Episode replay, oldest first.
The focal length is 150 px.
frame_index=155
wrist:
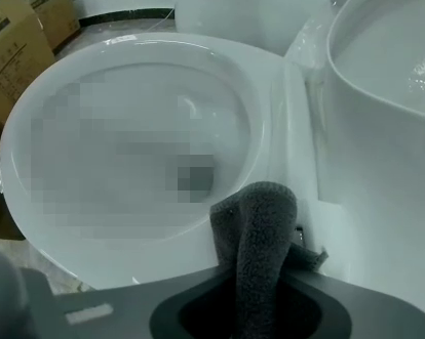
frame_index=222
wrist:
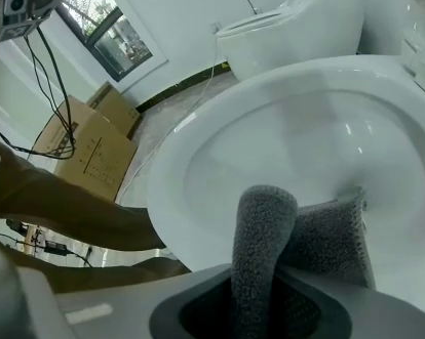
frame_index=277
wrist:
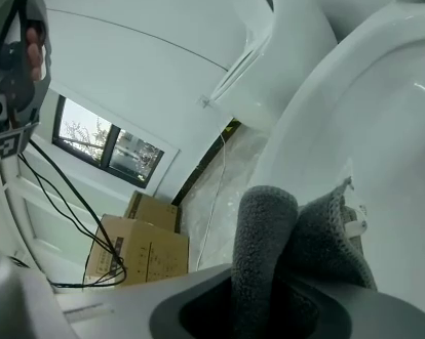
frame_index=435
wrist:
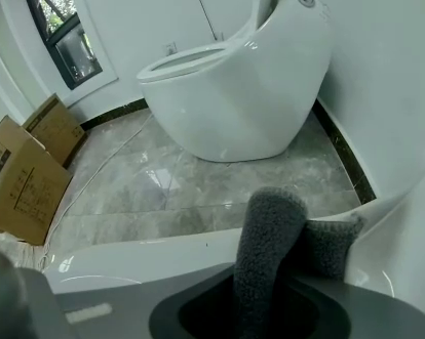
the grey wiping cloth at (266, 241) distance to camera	7.1 centimetres
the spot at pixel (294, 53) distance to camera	31.2 centimetres
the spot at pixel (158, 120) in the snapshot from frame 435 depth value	63.3 centimetres
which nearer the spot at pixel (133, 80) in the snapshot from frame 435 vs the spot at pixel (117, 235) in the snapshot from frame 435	the spot at pixel (117, 235) in the snapshot from frame 435
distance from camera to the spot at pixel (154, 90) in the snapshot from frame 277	132.0 centimetres
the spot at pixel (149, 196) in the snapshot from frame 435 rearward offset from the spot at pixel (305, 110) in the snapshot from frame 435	29.6 centimetres
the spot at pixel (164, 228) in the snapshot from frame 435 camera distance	60.5 centimetres
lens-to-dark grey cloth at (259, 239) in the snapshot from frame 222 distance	7.7 centimetres
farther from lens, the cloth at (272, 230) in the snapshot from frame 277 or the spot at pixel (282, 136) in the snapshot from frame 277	the spot at pixel (282, 136) in the snapshot from frame 277
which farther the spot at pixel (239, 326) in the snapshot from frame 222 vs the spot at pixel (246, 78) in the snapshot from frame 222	the spot at pixel (246, 78) in the snapshot from frame 222
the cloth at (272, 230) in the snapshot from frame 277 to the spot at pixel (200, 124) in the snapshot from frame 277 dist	148.7 centimetres
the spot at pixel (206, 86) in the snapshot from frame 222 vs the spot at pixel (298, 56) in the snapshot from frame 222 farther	the spot at pixel (206, 86) in the snapshot from frame 222
